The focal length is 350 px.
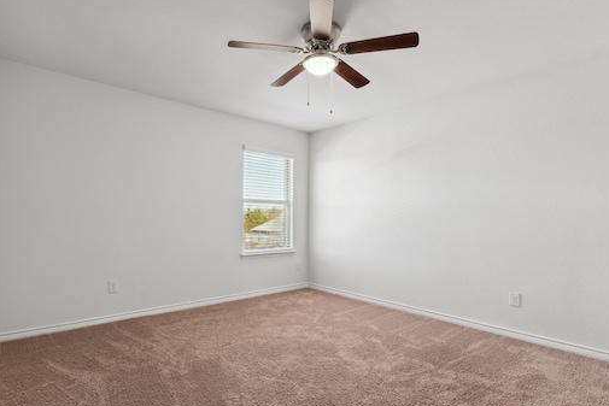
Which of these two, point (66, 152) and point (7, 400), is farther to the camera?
point (66, 152)

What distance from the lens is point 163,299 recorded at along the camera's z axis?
3843 mm

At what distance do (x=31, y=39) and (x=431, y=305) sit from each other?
173 inches

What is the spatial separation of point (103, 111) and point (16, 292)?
1.84 meters

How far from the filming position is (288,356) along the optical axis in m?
2.74

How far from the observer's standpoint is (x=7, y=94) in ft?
9.66

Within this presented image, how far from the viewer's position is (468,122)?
373 cm

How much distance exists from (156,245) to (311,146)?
2.72 m

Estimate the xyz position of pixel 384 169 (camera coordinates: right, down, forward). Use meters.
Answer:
(0.98, -0.41, 4.47)

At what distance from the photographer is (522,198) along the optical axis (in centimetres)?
334

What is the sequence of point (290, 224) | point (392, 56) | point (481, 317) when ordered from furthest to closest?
point (290, 224), point (481, 317), point (392, 56)

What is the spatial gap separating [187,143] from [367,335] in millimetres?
2854

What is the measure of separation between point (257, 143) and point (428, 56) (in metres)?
2.49

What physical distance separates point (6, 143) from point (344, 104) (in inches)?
129

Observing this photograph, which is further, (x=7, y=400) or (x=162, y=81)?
(x=162, y=81)

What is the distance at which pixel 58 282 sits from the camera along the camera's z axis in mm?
3152

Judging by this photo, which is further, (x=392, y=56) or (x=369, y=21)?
(x=392, y=56)

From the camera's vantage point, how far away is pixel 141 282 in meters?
3.69

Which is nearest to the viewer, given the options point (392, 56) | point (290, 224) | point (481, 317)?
point (392, 56)

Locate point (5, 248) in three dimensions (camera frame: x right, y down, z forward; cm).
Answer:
(-256, 39, 289)

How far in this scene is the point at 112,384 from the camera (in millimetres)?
2182

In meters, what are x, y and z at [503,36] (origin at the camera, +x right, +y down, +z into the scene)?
(1.43, -1.20, 2.69)

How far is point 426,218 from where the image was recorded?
13.2 feet
